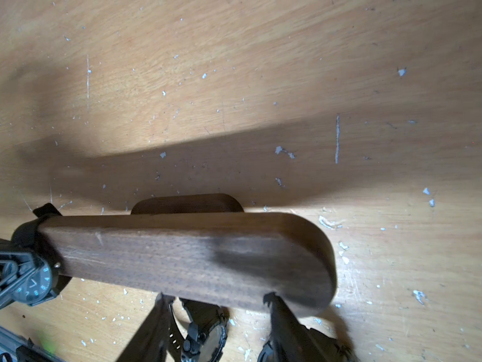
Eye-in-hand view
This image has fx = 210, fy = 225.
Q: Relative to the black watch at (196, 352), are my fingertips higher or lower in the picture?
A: In the picture, the fingertips appear higher than the black watch at (196, 352).
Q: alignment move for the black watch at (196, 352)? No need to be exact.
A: Lining the jaws up with the black watch at (196, 352) requires a translation of 1 inch to the left and 4 inches down.
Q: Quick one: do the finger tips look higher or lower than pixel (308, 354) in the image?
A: The finger tips are higher in the image.
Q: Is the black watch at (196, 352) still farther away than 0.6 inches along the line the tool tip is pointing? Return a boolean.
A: True
